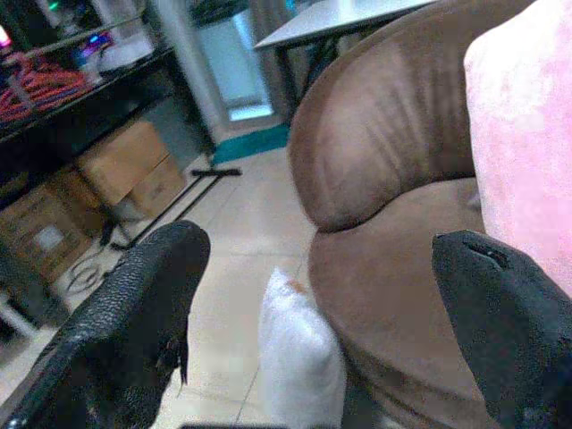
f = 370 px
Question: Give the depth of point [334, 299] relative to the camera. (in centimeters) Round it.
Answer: The camera is 68 centimeters from point [334, 299].

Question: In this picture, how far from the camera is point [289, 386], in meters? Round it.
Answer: Somewhere near 0.66 meters.

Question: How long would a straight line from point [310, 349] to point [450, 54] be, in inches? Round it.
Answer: Looks like 26 inches.

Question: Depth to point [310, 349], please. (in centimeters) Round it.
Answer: Depth: 61 centimeters.

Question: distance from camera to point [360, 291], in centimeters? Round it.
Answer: 66 centimeters.

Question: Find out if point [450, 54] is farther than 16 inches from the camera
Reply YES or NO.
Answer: YES

